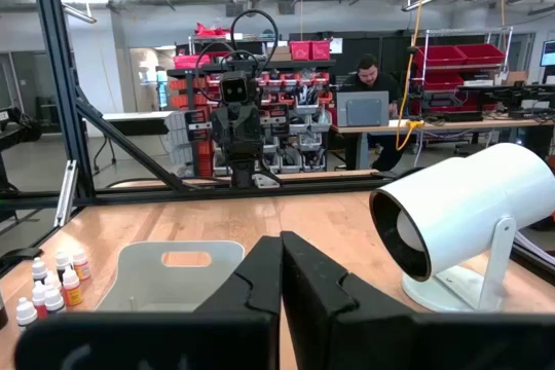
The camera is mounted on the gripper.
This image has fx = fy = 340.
Prompt: Suppose the image were accidentally flipped horizontally. Would the laptop seen at [363, 107] then show up to the left or right of the white cap seen at [27, 313]?
Response: left

Prompt: Seen from in front of a backlit sign showing this photo, does the laptop seen at [363, 107] appear to the left or right of the white cap seen at [27, 313]?
Response: right

Prompt: If someone said the laptop seen at [363, 107] is farther from the camera than the white cap seen at [27, 313], would they be wrong or right?
Response: right

